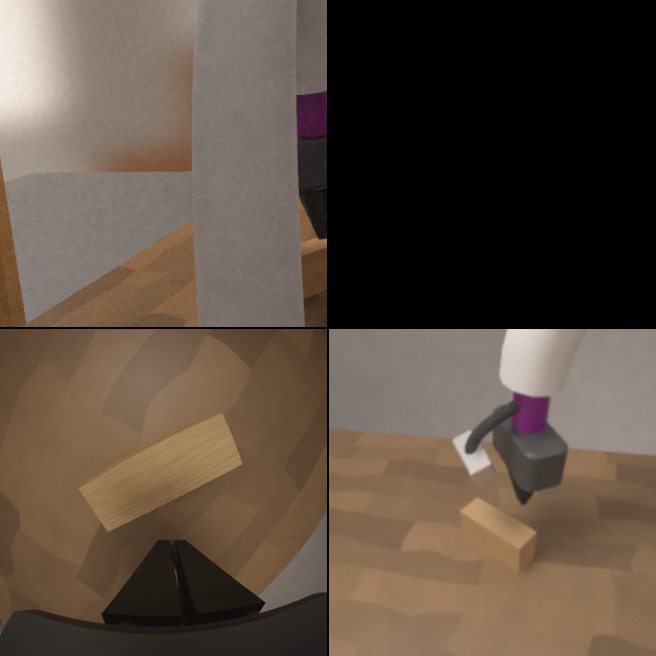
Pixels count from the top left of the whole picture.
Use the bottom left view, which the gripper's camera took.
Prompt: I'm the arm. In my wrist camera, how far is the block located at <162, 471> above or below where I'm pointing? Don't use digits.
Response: Up by four centimetres.

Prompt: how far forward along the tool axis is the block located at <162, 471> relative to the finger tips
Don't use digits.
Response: Two centimetres.

